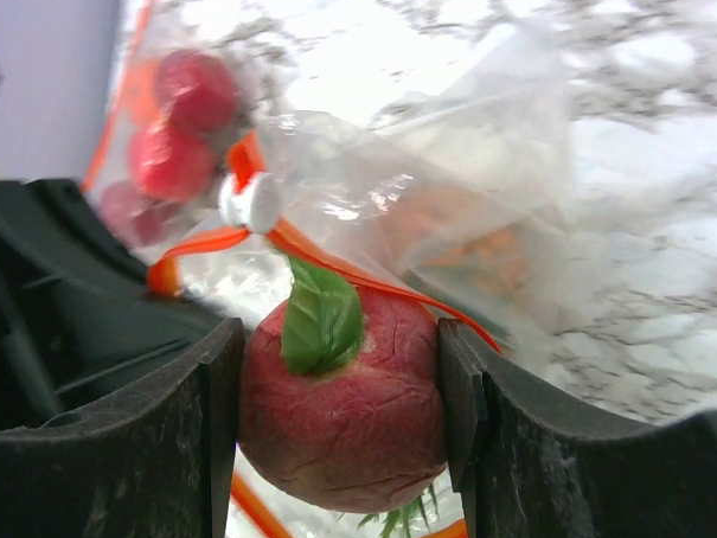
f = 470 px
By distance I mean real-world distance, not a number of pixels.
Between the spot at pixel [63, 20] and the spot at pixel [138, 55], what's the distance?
0.107 metres
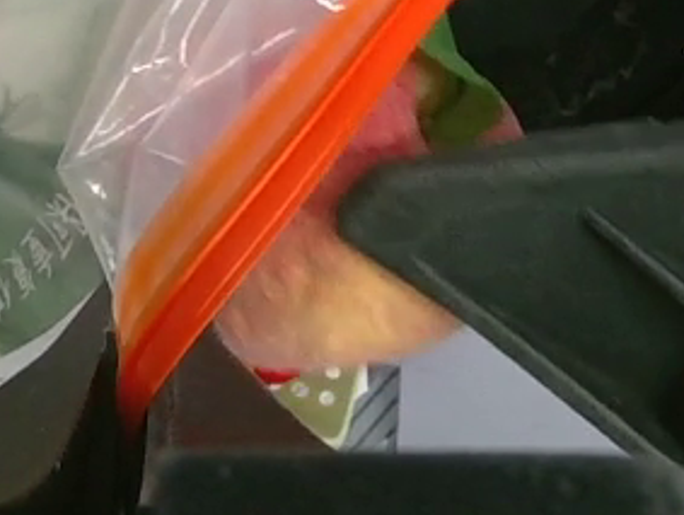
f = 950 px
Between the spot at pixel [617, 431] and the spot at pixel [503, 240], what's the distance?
0.039 metres
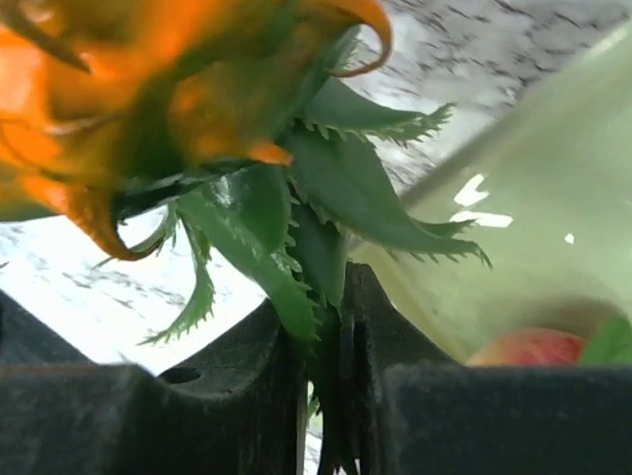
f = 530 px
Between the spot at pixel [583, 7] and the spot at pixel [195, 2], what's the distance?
0.168 metres
